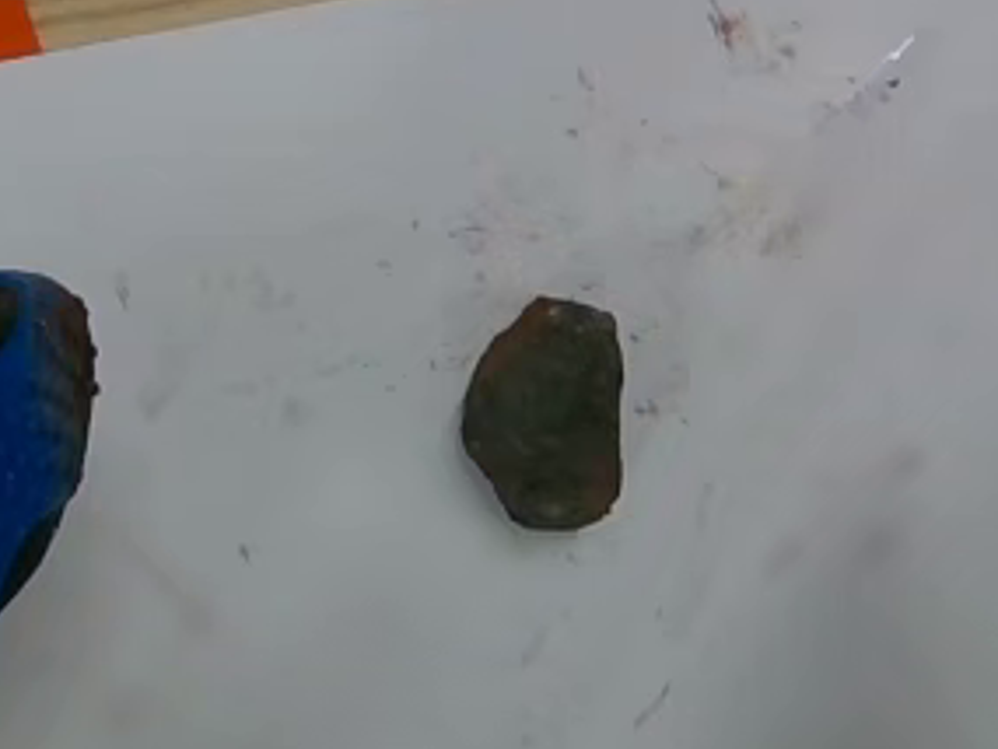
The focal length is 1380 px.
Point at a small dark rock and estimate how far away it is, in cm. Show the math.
Location: (541, 421)
Endpoints: (542, 299), (542, 530)
Apparent span = 530 - 299 = 231 px
True span ≈ 2.9 cm
Depth = focal length × true span / apparent span = 1380 × 2.9 / 231 = 17.3 cm
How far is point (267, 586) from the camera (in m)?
0.179
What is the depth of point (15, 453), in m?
0.102
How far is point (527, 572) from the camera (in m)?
0.184
